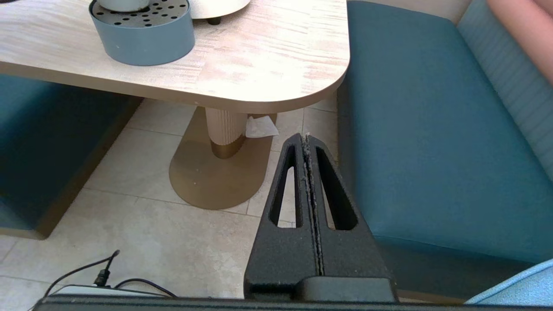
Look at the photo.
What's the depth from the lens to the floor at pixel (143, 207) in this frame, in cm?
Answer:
99.2 centimeters
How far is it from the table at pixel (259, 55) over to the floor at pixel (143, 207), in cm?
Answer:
82.1 centimeters
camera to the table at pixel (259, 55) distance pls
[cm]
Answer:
38.8 centimeters
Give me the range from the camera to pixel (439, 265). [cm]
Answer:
61.9 centimeters
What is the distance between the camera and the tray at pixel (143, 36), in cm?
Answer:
32.1 centimeters
